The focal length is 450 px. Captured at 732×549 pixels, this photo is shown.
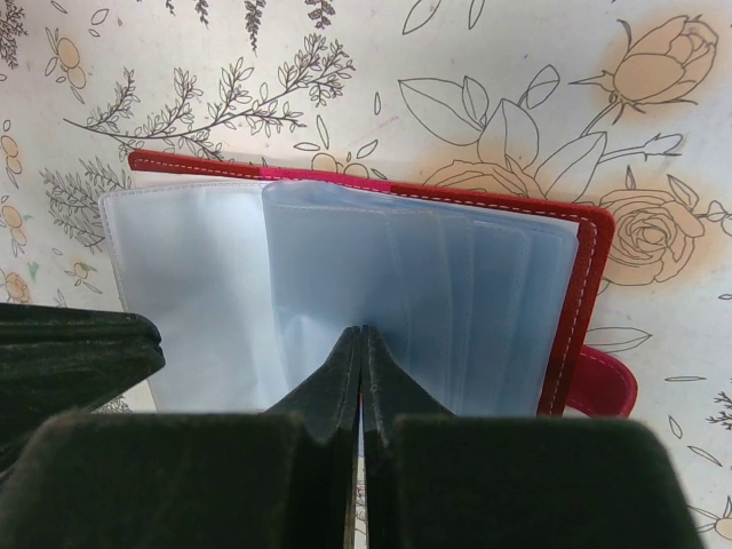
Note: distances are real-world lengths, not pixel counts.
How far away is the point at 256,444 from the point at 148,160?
15.8 centimetres

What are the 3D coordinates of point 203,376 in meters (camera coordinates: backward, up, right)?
(-0.179, -0.039, -0.065)

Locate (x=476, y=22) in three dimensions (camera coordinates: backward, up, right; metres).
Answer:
(-0.107, 0.061, 0.026)

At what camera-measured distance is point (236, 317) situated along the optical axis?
6.40 inches

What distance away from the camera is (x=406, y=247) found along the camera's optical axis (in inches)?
5.15

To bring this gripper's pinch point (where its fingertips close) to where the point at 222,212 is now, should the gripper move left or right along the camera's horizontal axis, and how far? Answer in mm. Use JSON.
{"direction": "left", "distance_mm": 45}

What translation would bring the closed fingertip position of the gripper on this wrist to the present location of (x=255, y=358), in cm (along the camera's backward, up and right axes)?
(-2.1, -1.0, -4.1)

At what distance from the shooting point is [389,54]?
11.7 centimetres

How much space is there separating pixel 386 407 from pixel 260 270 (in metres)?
0.085

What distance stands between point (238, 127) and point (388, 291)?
7.1 centimetres

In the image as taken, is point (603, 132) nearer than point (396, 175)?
Yes

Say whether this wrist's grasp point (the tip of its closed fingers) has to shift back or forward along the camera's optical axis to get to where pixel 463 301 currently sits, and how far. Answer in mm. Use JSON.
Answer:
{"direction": "back", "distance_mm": 18}

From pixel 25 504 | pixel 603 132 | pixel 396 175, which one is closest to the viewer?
pixel 25 504

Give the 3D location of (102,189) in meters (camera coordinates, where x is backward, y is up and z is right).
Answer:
(-0.178, 0.036, -0.106)

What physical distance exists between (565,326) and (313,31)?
10.7cm

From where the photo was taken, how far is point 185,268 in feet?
0.508

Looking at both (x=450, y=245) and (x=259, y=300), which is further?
(x=259, y=300)

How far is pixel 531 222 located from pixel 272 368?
0.107m

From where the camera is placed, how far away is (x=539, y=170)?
11.5 centimetres

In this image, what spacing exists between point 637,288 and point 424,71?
80 millimetres

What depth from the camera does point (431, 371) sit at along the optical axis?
146 millimetres

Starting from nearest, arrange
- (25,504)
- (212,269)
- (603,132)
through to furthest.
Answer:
(25,504)
(603,132)
(212,269)

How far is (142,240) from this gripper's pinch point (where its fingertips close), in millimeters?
83

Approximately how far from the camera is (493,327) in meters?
0.130

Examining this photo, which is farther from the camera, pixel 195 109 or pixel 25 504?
pixel 195 109

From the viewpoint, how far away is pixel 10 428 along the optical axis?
0.360 ft

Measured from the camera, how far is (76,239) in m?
0.197
